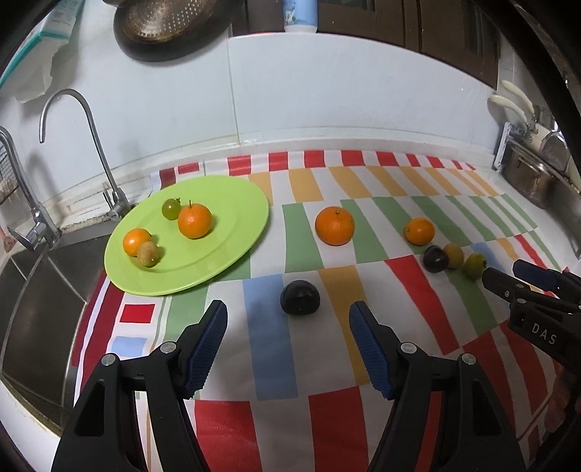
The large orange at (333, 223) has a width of 4.0 centimetres.
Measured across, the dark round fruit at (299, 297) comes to 3.0 centimetres.
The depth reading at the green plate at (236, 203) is 27.7 centimetres.
